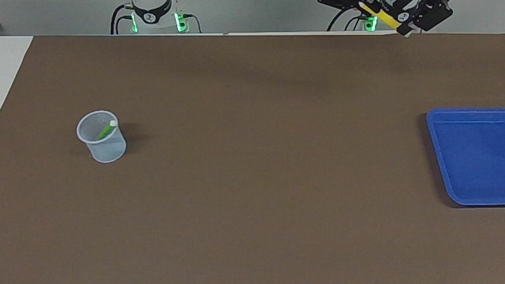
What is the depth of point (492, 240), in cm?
88.3
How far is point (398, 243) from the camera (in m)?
0.879
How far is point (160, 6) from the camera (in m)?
1.274
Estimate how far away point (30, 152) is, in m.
0.991
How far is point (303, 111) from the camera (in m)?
1.080
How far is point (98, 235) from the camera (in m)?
0.879
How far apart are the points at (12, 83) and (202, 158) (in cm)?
59.3
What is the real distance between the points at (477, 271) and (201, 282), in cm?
57.3
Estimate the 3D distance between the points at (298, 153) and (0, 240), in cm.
68.3
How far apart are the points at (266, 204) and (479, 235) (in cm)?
47.6
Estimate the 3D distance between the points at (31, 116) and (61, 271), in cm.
43.3
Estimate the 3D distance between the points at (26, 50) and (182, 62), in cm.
46.1
